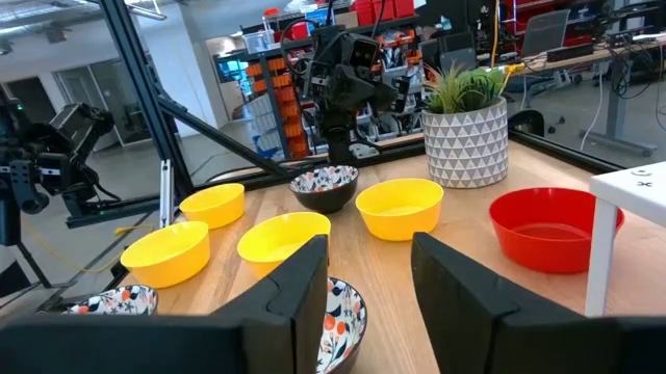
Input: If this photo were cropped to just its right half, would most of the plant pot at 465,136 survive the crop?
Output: yes
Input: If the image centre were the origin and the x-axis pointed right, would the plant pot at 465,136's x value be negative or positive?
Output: positive
